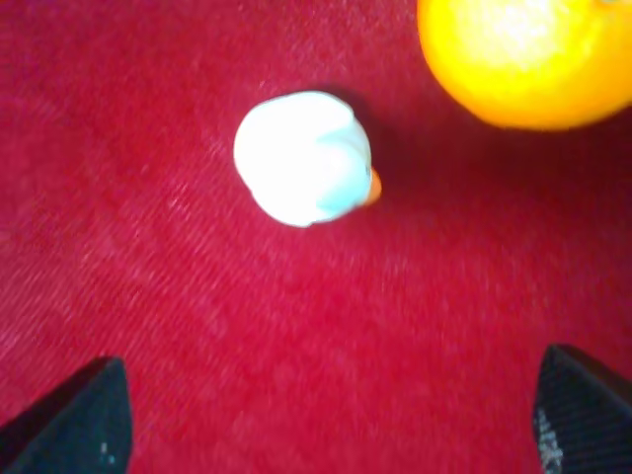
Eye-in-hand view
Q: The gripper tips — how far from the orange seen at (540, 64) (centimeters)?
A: 10.1 centimeters in a straight line.
